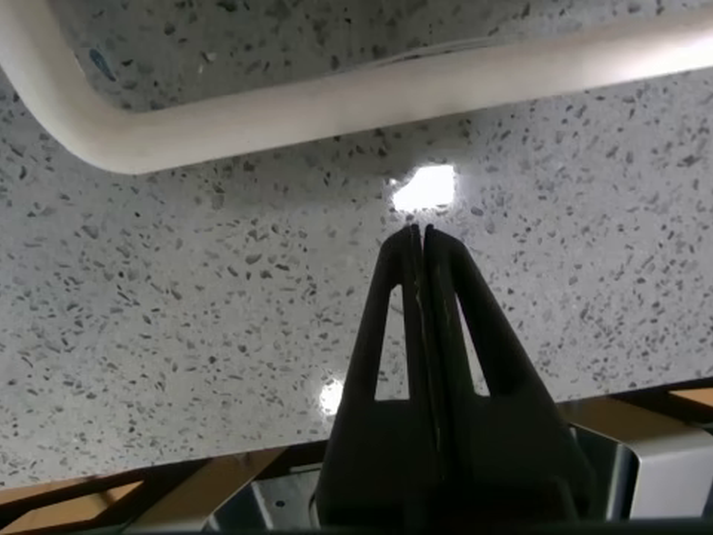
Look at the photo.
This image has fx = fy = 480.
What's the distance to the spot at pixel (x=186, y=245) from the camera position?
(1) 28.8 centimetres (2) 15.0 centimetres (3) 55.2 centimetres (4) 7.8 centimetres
2
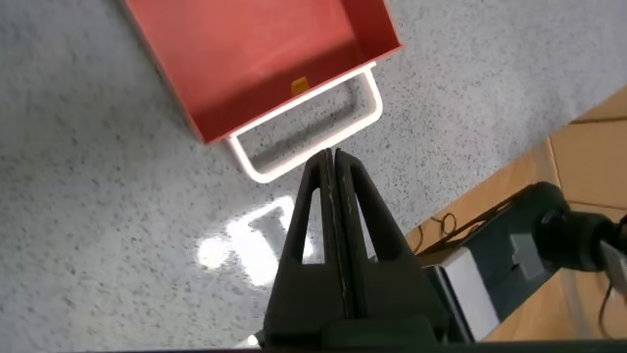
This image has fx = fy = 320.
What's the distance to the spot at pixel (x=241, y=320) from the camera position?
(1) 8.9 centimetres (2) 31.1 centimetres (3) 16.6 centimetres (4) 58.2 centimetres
2
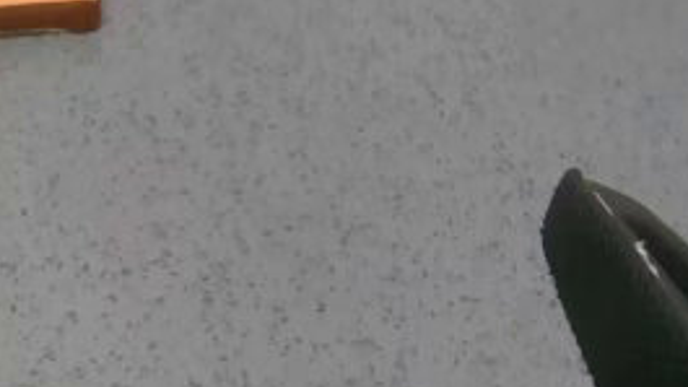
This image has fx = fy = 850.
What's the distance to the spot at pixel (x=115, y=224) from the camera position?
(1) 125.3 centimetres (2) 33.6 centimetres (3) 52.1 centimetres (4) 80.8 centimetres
2
